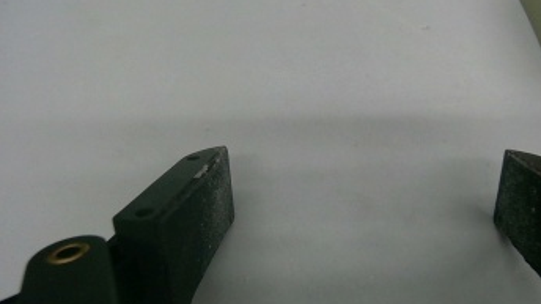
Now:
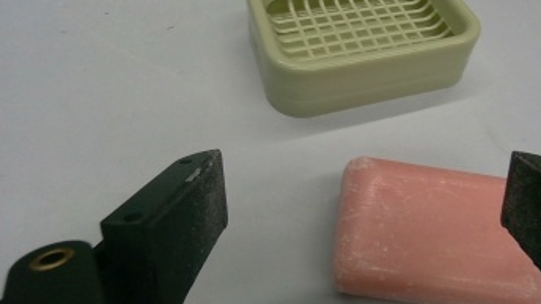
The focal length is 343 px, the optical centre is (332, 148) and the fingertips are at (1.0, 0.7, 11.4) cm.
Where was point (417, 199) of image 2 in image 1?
out of view
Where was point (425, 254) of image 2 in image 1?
out of view
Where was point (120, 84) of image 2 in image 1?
[348, 31]
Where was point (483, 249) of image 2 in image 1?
out of view
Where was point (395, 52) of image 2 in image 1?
out of view
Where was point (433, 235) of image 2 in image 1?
out of view
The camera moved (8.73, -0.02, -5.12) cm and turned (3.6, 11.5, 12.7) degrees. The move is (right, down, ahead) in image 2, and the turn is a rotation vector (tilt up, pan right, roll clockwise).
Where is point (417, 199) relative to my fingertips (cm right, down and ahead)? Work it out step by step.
In image 1: out of view, so can't triangulate
Depth ~ 13.3 cm
Right of the camera = (x - centre x) * depth / focal length = (417 - 332) * 13.3 / 343 = 3.3 cm
Down from the camera = (y - centre y) * depth / focal length = (199 - 148) * 13.3 / 343 = 2.0 cm
From the fingertips = (right, down, depth) - fingertips = (3.3, 2.0, 13.3) - (1.0, 0.7, 11.4) = (2.3, 1.3, 1.9) cm
Would the fingertips close on that exact spot? maybe
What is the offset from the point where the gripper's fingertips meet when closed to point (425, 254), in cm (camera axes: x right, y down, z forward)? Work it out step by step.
In image 1: out of view, so can't triangulate
Depth ~ 12.1 cm
Right of the camera = (x - centre x) * depth / focal length = (425 - 332) * 12.1 / 343 = 3.3 cm
Down from the camera = (y - centre y) * depth / focal length = (254 - 148) * 12.1 / 343 = 3.7 cm
From the fingertips = (right, down, depth) - fingertips = (3.3, 3.7, 12.1) - (1.0, 0.7, 11.4) = (2.3, 3.0, 0.7) cm
Would the fingertips close on that exact spot? no
